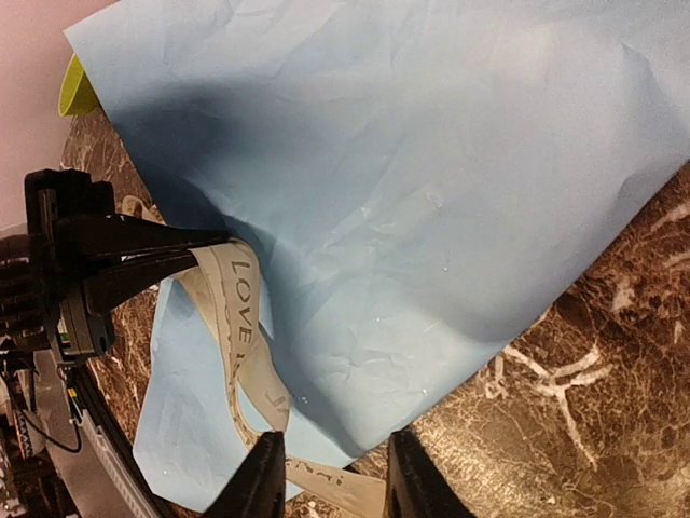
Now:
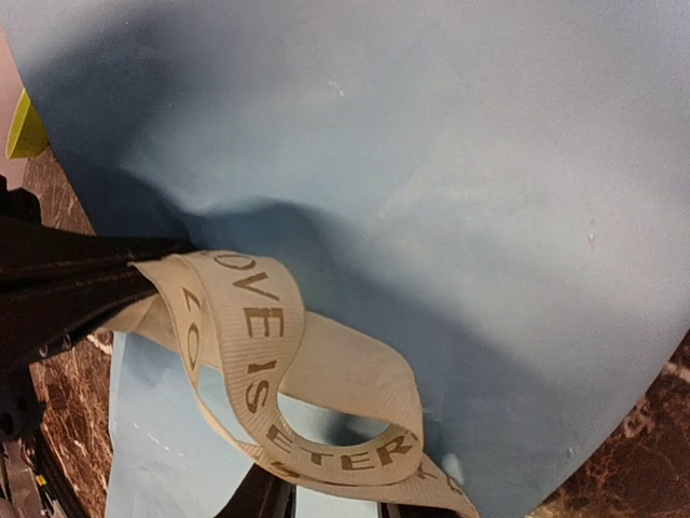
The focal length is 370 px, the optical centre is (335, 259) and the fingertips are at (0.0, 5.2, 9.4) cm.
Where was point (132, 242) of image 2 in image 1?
[192, 233]
